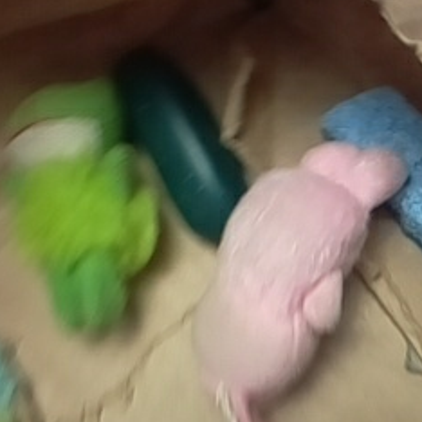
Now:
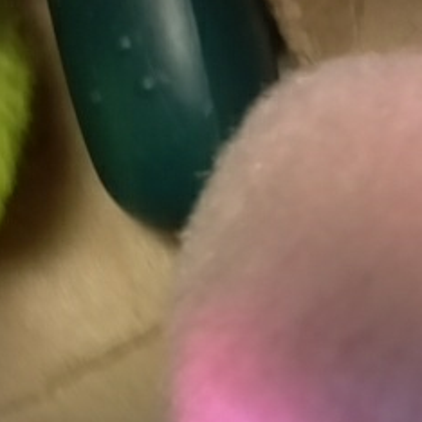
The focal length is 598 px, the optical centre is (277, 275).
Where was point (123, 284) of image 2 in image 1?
[201, 271]
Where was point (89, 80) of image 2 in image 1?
[175, 194]
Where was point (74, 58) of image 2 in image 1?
[168, 187]
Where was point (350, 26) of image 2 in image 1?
[268, 147]
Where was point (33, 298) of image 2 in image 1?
[166, 285]
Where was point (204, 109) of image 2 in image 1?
[218, 194]
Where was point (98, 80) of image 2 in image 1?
[179, 193]
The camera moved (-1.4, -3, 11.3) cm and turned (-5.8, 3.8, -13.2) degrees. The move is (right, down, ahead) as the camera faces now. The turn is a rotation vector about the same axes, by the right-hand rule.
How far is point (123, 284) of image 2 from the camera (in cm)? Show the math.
In image 1: (201, 271)
Lens distortion: small
With the camera's turn undone = (201, 271) rotated by (5.8, -3.8, 13.2) degrees = (170, 188)
Parallax in y = 188 - 284 = -96 px
Pixels from centre = 188 - 275 = -87 px
Depth = (focal length × move down - pixels from centre × move ahead) / parallax = (598 × (-3) - (-87) × 11.3) / (-96) = (-1794 - (-983.1)) / (-96) = -810.9 / (-96) = 8.4 cm
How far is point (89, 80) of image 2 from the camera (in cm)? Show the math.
In image 1: (175, 194)
Lens distortion: small
With the camera's turn undone = (175, 194) rotated by (5.8, -3.8, 13.2) degrees = (161, 104)
Parallax in x = 161 - 89 = 72 px
Pixels from centre = 161 - 277 = -116 px
Depth = (focal length × move right - pixels from centre × move ahead) / parallax = (598 × (-1.4) - (-116) × 11.3) / 72 = (-837.2 - (-1310.8)) / 72 = 473.6 / 72 = 6.6 cm
